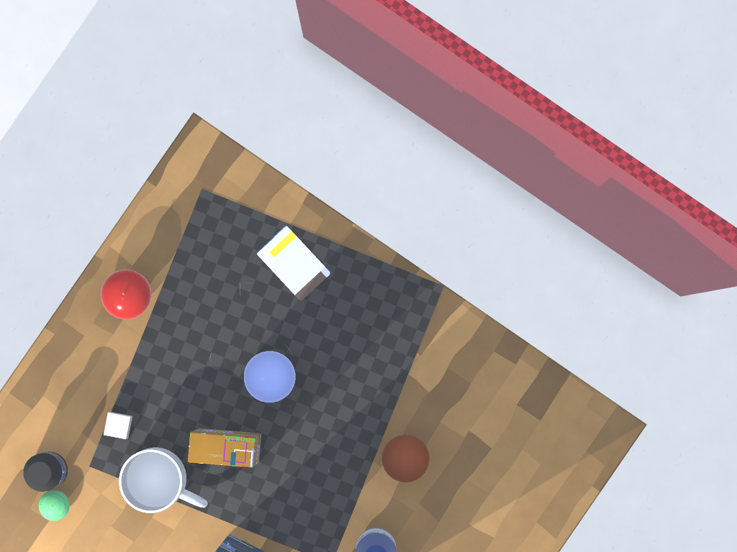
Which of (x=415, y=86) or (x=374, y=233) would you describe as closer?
(x=415, y=86)

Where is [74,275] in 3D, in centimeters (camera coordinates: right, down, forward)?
(-47.3, -0.1, 429.9)

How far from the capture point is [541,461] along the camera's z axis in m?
3.469

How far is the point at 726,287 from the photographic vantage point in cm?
372.5

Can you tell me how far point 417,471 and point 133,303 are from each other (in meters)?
0.422

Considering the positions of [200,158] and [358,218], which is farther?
[358,218]

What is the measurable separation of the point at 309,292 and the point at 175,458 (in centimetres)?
27.7

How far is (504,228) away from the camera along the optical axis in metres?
4.301

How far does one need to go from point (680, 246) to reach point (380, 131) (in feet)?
2.671

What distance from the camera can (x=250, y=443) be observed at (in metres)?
3.293

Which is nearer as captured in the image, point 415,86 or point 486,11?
point 415,86

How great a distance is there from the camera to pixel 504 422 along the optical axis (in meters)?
3.470

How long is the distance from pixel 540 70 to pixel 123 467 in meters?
1.233

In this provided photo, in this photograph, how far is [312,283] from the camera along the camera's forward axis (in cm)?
347.3

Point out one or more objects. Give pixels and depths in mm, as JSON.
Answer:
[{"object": "ball", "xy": [405, 458], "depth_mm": 3407}, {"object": "bottle", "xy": [45, 471], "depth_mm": 3365}]

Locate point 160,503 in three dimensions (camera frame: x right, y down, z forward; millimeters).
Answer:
(-269, 295, 3462)

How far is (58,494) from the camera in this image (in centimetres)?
343.6

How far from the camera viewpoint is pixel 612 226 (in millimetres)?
3946
